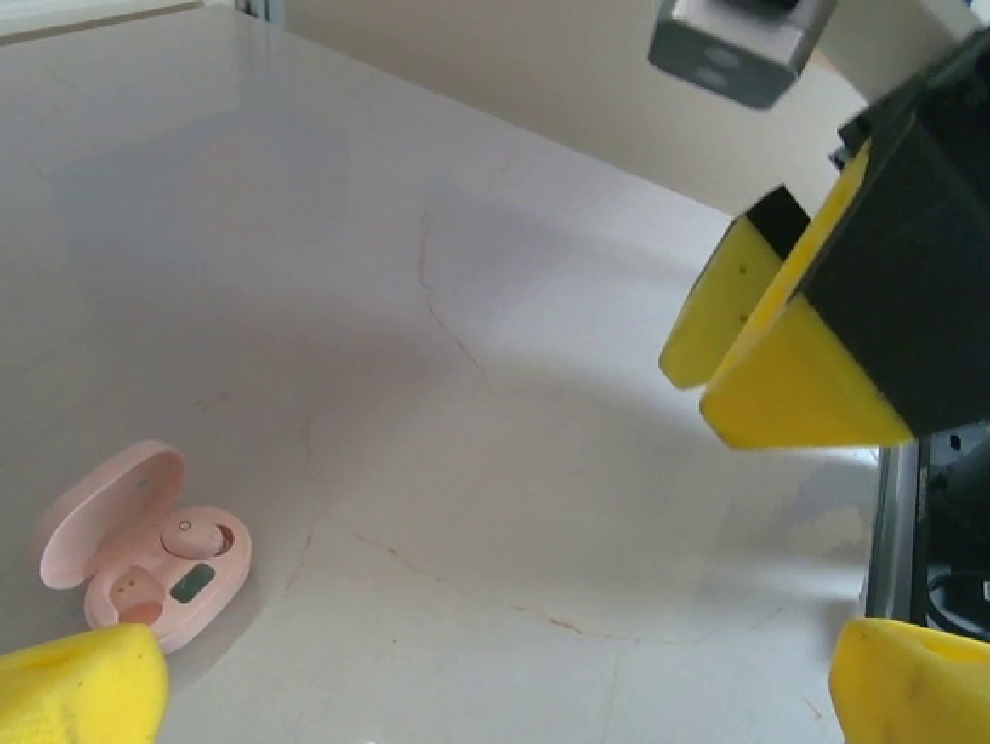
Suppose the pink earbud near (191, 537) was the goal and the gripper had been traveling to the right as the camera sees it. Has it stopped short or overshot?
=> overshot
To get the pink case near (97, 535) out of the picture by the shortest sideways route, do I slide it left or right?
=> left
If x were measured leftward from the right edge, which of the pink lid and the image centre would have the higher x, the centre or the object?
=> the object
